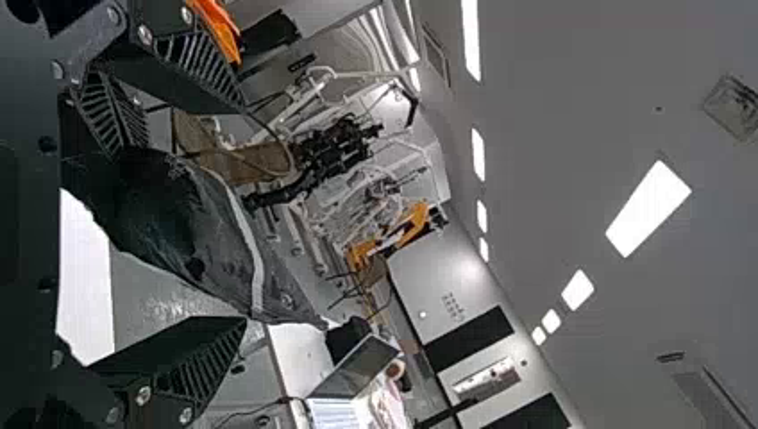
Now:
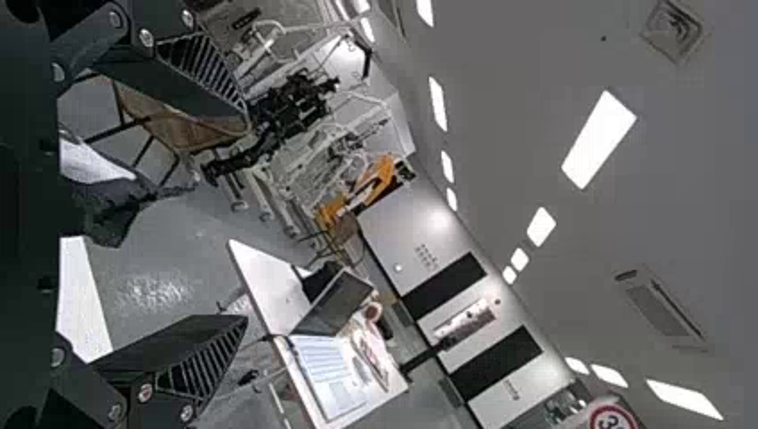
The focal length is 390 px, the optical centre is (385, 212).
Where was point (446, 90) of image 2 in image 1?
[486, 142]
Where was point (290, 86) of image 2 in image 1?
[335, 130]
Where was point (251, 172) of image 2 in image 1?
[287, 206]
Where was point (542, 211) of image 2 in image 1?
[580, 274]
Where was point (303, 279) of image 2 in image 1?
[327, 332]
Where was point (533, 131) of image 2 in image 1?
[576, 192]
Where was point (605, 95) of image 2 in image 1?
[658, 164]
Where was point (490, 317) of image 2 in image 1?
[515, 378]
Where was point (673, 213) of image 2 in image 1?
[731, 297]
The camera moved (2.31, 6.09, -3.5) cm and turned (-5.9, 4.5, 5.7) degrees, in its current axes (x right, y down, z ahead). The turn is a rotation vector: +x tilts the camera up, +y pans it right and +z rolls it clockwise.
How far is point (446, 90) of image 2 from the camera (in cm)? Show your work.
In image 1: (486, 142)
Lens distortion: small
Without the rotation = (486, 142) rotated by (5.9, -4.5, -5.7) degrees = (447, 93)
Disparity in y = 93 - 90 = 3 px, too small to triangulate
Estimated depth ~ 543.1 cm
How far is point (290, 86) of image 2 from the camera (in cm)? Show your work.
In image 1: (335, 130)
Lens distortion: small
Without the rotation = (335, 130) rotated by (5.9, -4.5, -5.7) degrees = (291, 93)
Disparity in y = 93 - 86 = 7 px, too small to triangulate
Estimated depth ~ 306.4 cm
